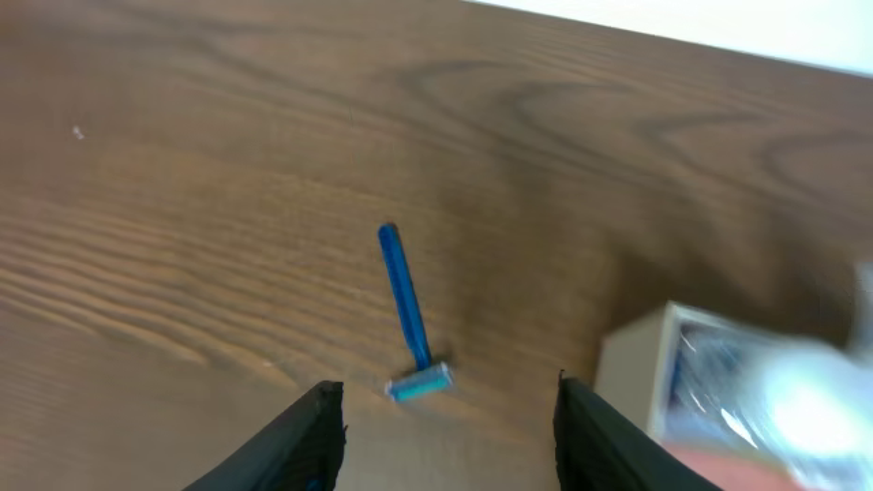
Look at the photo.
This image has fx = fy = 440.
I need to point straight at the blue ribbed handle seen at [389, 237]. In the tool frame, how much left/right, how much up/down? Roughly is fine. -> 35 millimetres to the left and 59 millimetres down.
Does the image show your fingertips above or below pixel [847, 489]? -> Above.
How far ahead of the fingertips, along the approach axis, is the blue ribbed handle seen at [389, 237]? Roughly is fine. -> 211 millimetres.
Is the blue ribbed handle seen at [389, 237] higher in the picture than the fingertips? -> Yes.
